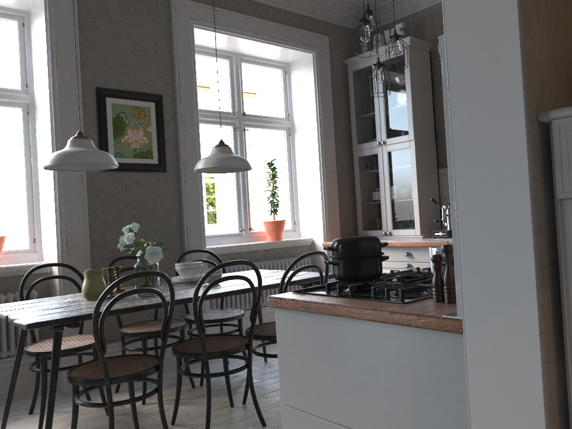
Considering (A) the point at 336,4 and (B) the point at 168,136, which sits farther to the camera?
(A) the point at 336,4

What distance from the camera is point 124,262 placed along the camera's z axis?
397cm

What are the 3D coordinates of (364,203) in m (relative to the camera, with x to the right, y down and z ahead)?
(0.81, -0.11, 5.42)

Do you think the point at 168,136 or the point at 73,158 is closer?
the point at 73,158

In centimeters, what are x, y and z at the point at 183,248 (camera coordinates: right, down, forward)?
(-83, 28, 428)

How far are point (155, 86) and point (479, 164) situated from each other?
353 cm

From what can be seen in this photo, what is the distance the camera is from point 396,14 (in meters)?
5.47

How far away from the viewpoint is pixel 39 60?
3821 mm

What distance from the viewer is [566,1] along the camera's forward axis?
115 cm

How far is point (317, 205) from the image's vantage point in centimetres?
531

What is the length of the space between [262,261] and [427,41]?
2649mm

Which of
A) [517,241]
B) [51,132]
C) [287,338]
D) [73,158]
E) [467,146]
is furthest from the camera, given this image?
[51,132]

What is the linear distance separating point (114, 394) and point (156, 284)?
1.15 m

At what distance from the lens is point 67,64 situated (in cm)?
375

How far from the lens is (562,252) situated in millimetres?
1011

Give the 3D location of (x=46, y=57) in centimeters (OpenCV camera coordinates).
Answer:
(-166, -109, 370)

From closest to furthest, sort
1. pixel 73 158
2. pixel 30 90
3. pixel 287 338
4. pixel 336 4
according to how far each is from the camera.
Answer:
pixel 287 338
pixel 73 158
pixel 30 90
pixel 336 4

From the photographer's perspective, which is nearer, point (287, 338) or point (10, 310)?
point (287, 338)

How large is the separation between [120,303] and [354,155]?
3.34m

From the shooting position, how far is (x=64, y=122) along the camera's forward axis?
372cm

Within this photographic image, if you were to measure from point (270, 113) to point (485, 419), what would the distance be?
918 centimetres

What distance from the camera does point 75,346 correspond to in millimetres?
3129

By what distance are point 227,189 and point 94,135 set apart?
5.41 m
